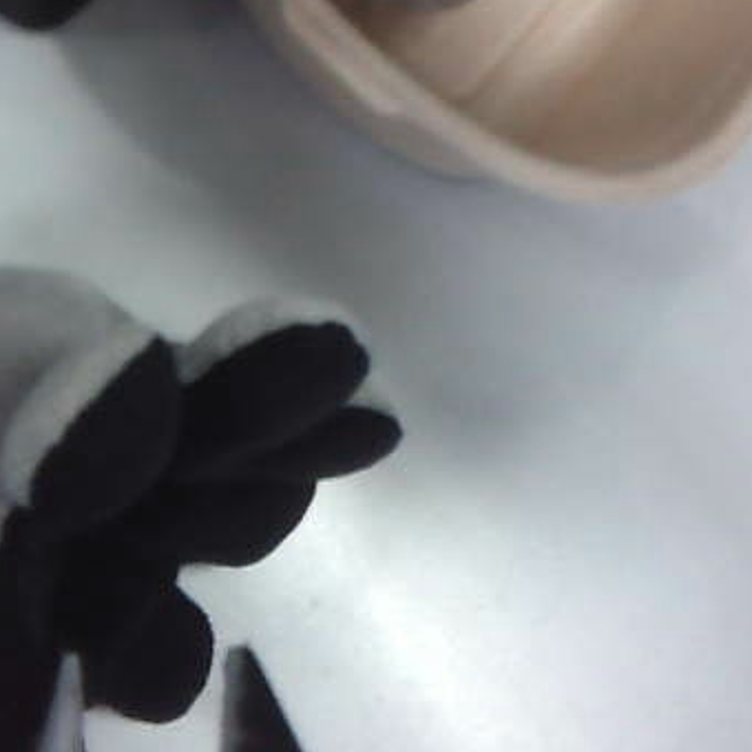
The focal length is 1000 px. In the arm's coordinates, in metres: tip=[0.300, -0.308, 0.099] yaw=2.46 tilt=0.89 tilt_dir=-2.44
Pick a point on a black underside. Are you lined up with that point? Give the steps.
Black underside: at (184, 503)
Spot straight below the gripper: (115, 658)
Offset right in the image ≈ 0.008 m
Offset up in the image ≈ 0.019 m
Image right, in the arm's axes = (cos(yaw), sin(yaw)) = (cos(2.46), sin(2.46)) = (-0.777, 0.630)
Image up, in the arm's axes = (-sin(yaw), cos(yaw)) = (-0.630, -0.777)
Move = offset right × image right + offset up × image up = 0.008 × (-0.777, 0.630) + 0.019 × (-0.630, -0.777) = (-0.018, -0.010) m
Target = tip + move = (0.300, -0.308) + (-0.018, -0.010) = (0.282, -0.318) m
Distance to move = √((-0.018)² + (-0.010)²) = 0.021 m
Lined up (within 0.02 m)? 0.021 ≥ 0.02, so no
